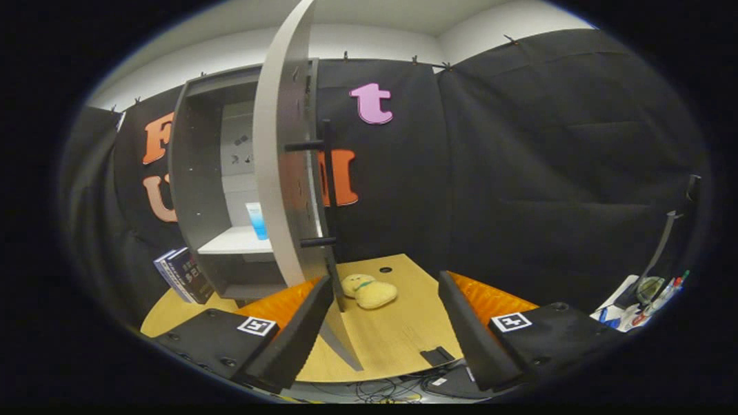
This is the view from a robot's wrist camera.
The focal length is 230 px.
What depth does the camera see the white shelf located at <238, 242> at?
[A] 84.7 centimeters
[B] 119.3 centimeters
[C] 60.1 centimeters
[C]
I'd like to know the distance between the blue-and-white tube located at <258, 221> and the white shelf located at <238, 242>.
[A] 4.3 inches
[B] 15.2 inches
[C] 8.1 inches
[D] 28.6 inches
[A]
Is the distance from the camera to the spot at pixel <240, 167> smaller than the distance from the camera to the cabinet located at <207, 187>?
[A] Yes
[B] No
[B]
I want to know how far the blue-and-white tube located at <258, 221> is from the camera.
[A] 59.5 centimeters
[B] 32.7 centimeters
[A]
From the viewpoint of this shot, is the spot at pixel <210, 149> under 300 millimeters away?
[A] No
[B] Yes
[A]
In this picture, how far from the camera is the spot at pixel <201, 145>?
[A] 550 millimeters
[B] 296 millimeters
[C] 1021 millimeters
[A]
